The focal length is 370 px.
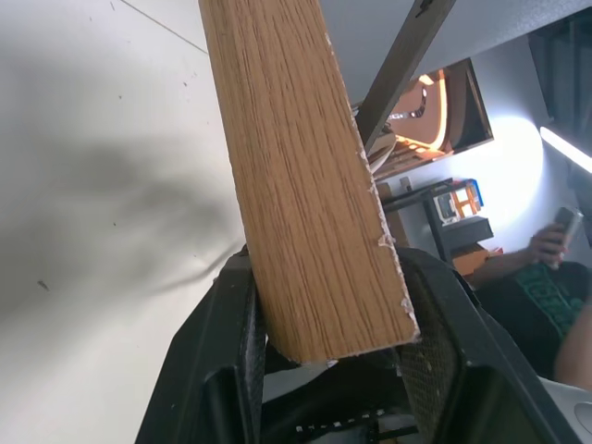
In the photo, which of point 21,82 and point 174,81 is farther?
point 174,81

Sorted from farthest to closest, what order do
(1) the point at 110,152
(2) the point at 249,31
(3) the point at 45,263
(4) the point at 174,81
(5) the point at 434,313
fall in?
1. (4) the point at 174,81
2. (1) the point at 110,152
3. (3) the point at 45,263
4. (2) the point at 249,31
5. (5) the point at 434,313

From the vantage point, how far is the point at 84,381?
16.8 centimetres

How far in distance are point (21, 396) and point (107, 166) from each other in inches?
5.45

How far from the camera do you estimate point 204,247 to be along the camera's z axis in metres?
0.320

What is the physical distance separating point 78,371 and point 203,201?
0.198 m

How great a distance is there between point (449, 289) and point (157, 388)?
0.185ft

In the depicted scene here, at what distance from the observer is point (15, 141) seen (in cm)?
17.4

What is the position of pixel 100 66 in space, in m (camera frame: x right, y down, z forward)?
(-0.139, -0.112, 0.257)

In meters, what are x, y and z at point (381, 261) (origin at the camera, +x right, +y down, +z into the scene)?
(0.016, 0.007, 0.070)

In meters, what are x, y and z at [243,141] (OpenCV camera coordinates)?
(-0.012, -0.019, 0.087)

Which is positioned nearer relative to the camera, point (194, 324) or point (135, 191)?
point (194, 324)

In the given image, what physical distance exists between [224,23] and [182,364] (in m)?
0.084

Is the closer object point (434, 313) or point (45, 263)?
point (434, 313)

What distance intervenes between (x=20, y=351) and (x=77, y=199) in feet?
0.280

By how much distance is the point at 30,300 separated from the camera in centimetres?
15.5

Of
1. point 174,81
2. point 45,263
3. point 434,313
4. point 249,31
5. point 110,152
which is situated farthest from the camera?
point 174,81

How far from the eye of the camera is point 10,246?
15.4cm

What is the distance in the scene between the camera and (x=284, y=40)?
9.0cm

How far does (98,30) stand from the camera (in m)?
0.270

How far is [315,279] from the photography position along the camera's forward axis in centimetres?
7.2

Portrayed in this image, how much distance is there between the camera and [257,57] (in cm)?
9.1
